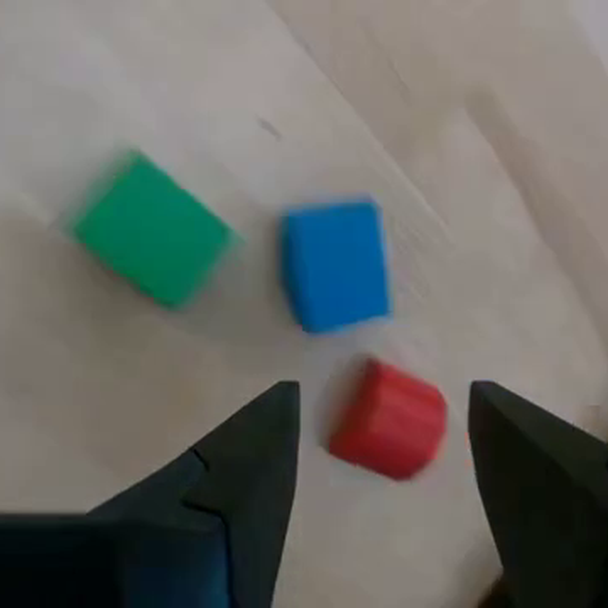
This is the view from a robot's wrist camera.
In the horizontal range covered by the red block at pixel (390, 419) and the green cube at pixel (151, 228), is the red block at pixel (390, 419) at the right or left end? right
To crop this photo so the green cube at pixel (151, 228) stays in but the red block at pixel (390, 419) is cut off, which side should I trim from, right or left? right
